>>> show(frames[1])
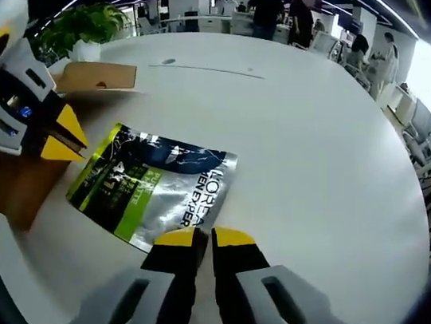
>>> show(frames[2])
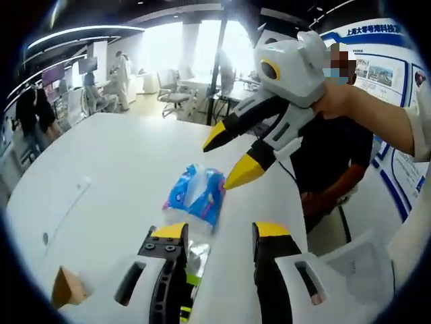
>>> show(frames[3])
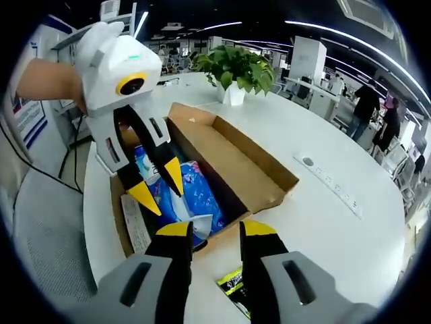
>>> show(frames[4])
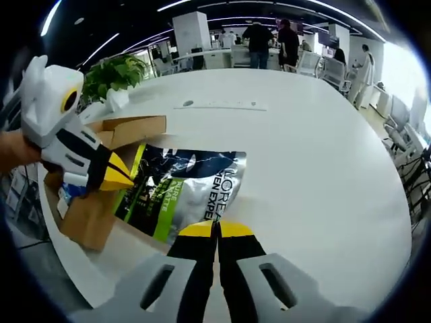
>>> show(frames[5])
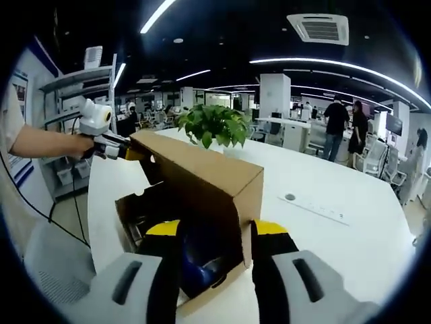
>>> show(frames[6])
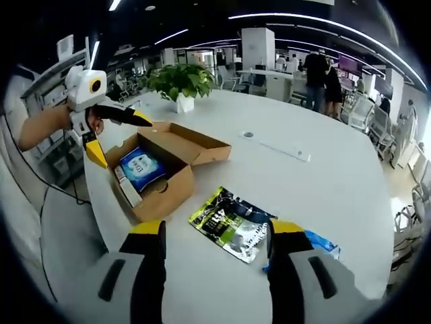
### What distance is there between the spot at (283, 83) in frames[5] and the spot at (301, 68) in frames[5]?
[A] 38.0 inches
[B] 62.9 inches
[A]

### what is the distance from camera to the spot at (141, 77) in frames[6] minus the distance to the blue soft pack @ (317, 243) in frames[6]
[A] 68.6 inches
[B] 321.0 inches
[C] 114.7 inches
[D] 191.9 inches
[D]

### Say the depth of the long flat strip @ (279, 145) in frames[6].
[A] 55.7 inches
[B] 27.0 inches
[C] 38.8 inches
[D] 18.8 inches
[D]

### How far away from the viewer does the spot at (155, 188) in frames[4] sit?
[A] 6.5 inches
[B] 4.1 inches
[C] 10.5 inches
[A]

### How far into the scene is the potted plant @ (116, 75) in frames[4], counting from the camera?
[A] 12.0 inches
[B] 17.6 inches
[B]

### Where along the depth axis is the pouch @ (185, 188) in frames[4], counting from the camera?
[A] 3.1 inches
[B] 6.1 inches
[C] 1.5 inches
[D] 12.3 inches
[B]

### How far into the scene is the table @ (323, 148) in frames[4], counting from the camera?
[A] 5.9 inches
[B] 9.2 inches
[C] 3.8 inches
[B]

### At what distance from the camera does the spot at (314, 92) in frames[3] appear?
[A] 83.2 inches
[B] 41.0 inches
[A]

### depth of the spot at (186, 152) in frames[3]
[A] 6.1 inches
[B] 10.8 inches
[B]

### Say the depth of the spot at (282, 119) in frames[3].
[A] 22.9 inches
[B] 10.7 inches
[A]

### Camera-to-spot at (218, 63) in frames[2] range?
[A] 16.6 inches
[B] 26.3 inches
[B]

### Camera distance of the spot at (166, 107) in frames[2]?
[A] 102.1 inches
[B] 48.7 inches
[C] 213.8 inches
[A]

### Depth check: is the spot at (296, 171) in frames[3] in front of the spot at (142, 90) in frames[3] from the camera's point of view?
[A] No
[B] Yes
[A]

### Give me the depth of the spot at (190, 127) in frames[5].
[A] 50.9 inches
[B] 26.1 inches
[B]

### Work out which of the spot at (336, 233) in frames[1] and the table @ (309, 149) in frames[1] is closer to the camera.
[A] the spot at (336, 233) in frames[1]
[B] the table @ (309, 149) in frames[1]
[A]

